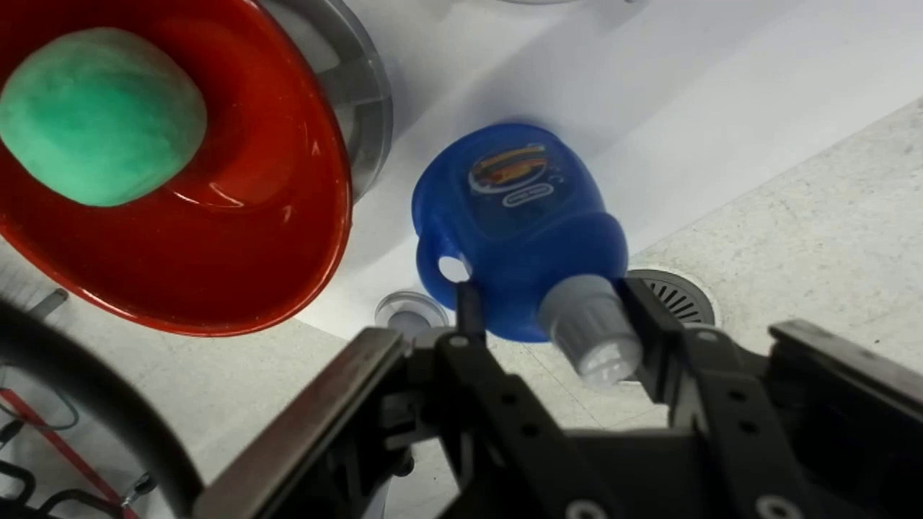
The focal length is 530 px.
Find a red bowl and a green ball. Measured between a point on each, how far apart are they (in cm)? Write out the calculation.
Red bowl: at (290, 260), depth ≈ 23.4 cm
Green ball: at (102, 122), depth ≈ 18.8 cm
Difference in the image plane ≈ 7.2 cm
Depth difference = 23.4 - 18.8 = 4.6 cm
Total distance = √(difference in the image plane² + depth difference²) = √(7.2² + 4.6²) = 8.5 cm
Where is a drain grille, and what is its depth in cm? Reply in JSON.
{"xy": [693, 290], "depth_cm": 76.6}
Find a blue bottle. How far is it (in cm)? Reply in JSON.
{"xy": [520, 217], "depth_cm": 17.6}
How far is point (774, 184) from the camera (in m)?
0.671
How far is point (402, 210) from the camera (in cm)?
27.2
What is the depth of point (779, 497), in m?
0.071
